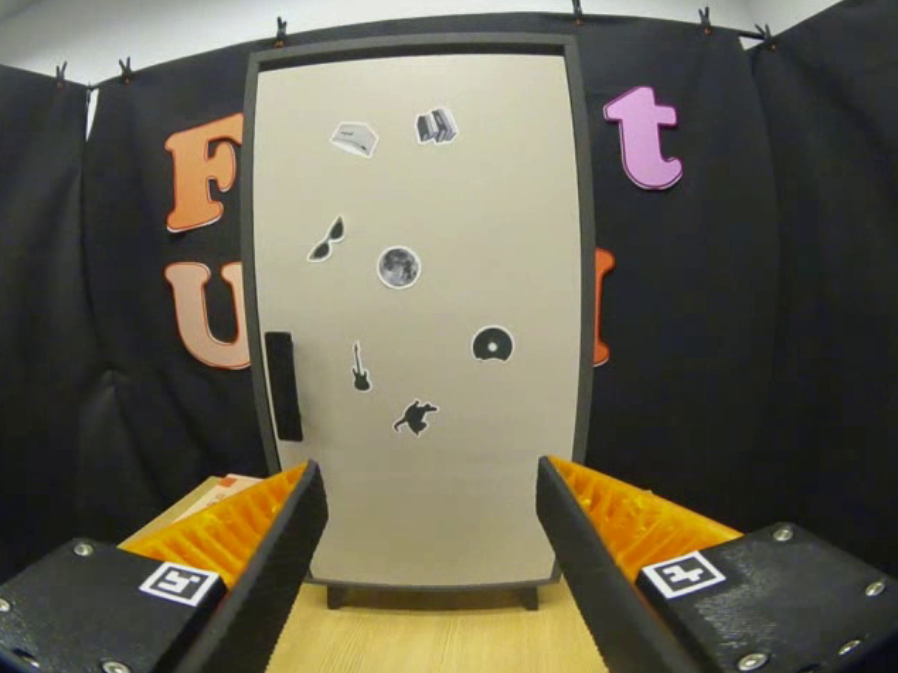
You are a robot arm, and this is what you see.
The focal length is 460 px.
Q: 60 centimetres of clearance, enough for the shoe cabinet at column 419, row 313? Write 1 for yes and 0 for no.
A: 1
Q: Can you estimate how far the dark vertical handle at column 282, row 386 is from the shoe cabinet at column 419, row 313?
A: Approximately 16.5 centimetres.
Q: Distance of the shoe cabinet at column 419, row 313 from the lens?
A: The depth is 45.0 centimetres.
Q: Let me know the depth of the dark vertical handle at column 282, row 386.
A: It's about 44.7 centimetres away.
